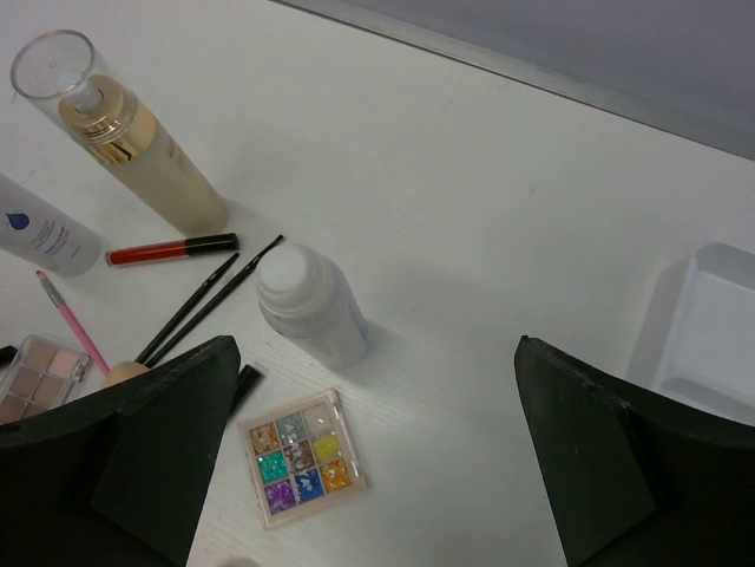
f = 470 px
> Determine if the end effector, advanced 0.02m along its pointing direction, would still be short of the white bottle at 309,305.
Yes.
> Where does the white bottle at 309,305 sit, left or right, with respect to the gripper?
left
